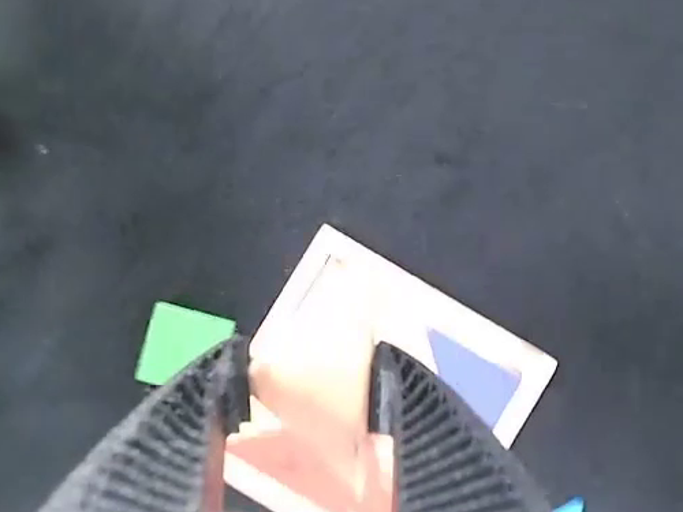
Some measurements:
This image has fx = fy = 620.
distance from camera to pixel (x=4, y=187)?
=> 28.6 cm
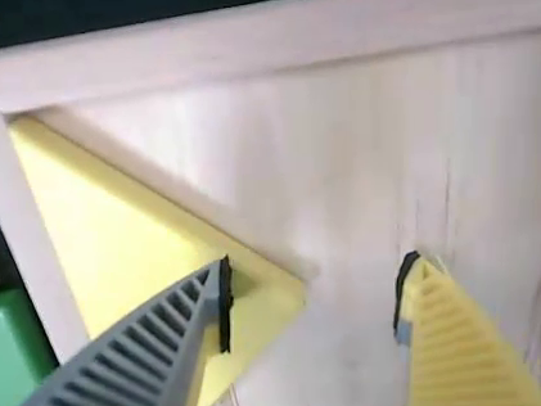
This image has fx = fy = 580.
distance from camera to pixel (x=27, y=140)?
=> 11.0 cm
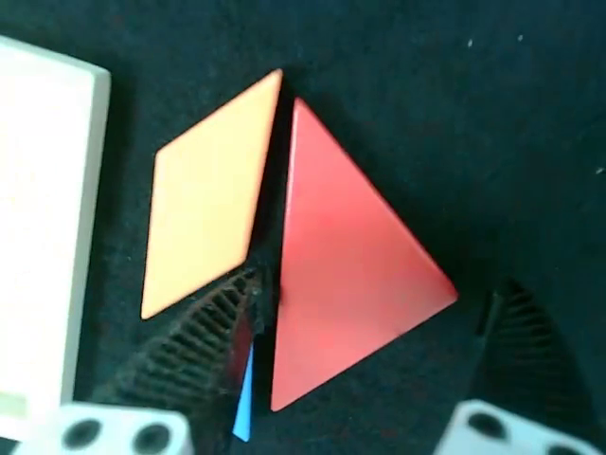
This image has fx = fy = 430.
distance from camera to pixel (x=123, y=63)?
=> 10.2 cm
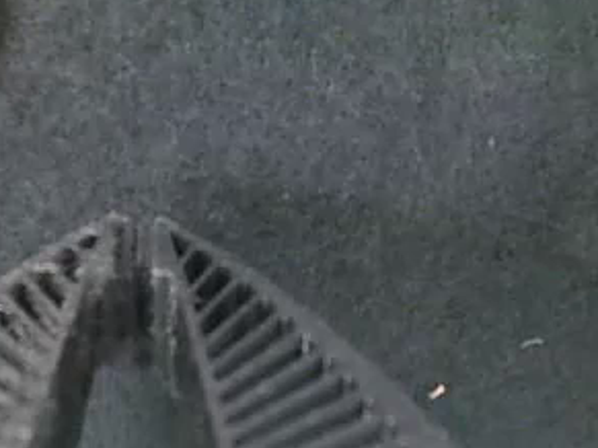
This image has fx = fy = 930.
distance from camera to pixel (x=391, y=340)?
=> 14.3 cm
